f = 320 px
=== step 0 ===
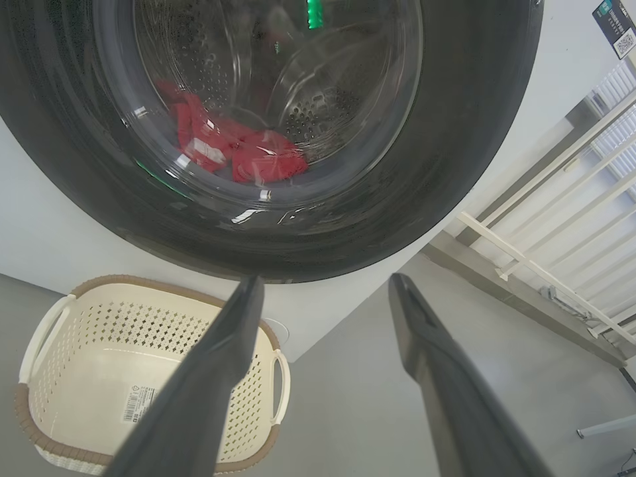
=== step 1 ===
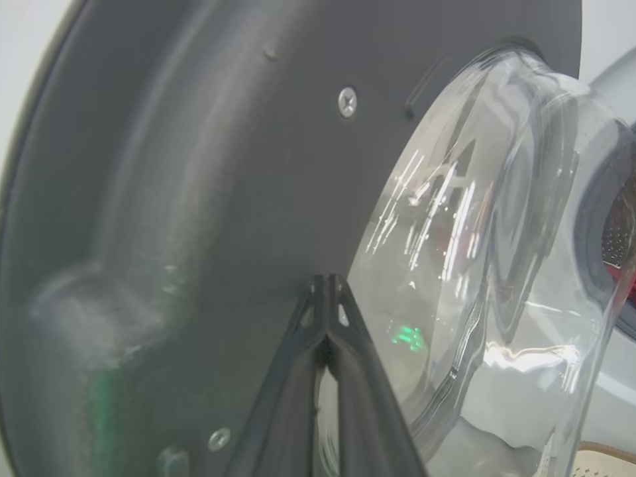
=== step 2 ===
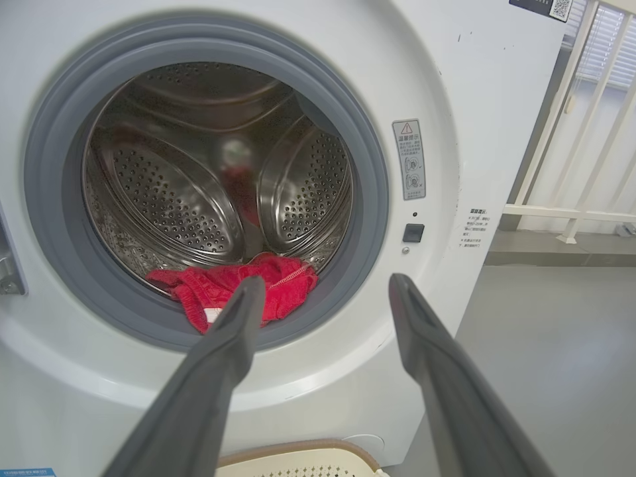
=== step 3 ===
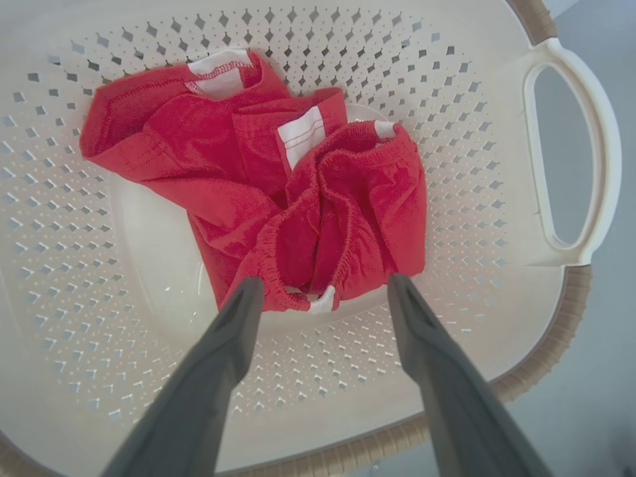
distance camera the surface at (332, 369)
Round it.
approx. 0.20 meters
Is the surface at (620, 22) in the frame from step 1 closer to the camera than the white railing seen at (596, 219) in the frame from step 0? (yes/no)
yes
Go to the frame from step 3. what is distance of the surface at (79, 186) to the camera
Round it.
approx. 0.23 meters
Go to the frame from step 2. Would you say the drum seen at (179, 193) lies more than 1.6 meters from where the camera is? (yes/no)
no
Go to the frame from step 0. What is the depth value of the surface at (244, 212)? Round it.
approx. 0.41 meters
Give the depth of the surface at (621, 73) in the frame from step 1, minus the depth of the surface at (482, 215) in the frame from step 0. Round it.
-1.40 meters
